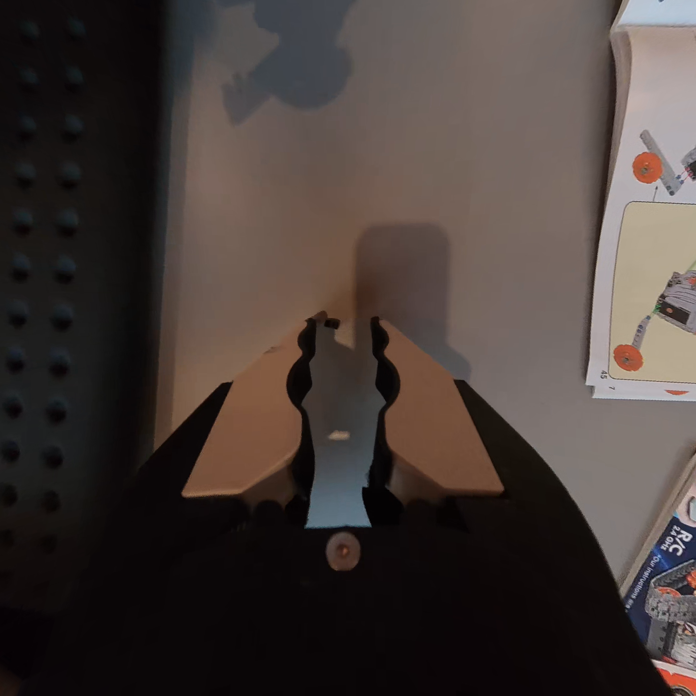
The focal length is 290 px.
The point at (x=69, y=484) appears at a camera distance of 0.141 m.
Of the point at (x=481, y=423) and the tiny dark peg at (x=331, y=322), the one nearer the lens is the point at (x=481, y=423).
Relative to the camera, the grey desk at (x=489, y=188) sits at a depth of 0.153 m.
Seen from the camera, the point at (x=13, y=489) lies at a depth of 0.142 m.
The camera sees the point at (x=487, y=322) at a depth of 0.154 m.
